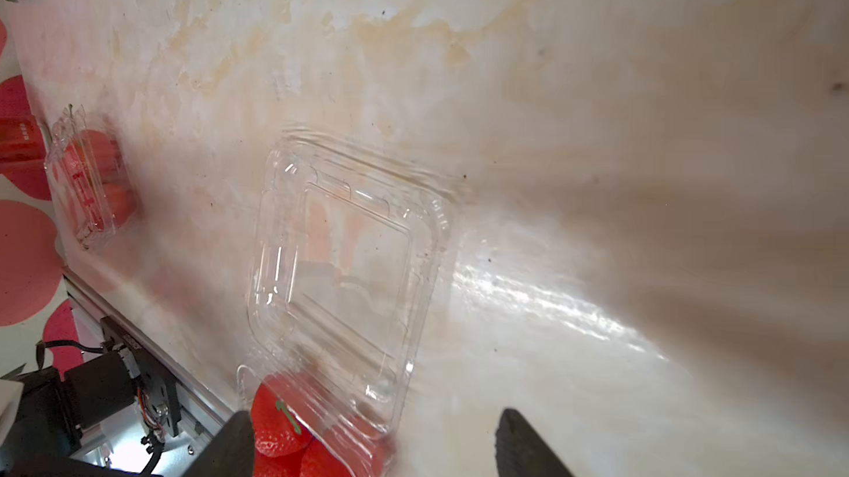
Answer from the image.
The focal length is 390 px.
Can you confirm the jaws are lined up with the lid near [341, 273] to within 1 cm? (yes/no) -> No.
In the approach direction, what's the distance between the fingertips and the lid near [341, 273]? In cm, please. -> 9.5 cm.
